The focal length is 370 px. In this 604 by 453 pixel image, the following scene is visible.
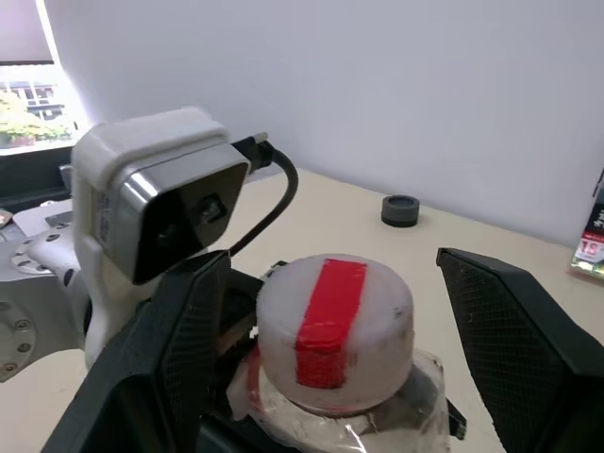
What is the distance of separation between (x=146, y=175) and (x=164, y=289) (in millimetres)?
37

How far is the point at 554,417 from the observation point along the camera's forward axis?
0.06 m

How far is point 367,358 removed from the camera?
8.2 cm

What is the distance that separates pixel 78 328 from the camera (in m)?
0.17

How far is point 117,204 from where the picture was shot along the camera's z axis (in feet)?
0.33

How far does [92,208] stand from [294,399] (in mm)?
78

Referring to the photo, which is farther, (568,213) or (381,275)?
(568,213)

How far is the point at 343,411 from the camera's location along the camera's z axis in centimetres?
9.0

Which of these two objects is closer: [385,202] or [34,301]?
[34,301]

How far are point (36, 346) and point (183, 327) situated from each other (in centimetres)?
15.2

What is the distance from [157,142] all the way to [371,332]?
0.256 ft

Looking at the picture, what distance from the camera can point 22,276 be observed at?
0.530ft

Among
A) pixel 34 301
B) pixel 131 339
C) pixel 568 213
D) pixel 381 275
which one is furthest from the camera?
pixel 568 213

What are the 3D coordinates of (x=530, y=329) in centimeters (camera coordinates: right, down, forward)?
(4.2, 1.8, 6.5)

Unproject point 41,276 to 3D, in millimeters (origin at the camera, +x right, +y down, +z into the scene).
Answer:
(-115, 22, 163)

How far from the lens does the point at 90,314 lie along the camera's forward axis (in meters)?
0.15

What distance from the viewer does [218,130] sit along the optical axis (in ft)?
0.40

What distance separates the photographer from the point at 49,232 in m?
0.19

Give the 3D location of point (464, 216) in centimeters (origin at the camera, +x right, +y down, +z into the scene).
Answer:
(29.5, -1.8, 64.9)

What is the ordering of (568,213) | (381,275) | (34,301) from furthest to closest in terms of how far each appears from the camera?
1. (568,213)
2. (34,301)
3. (381,275)

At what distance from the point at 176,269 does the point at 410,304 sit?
57mm

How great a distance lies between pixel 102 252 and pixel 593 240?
0.56 m

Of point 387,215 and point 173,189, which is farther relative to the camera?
point 387,215
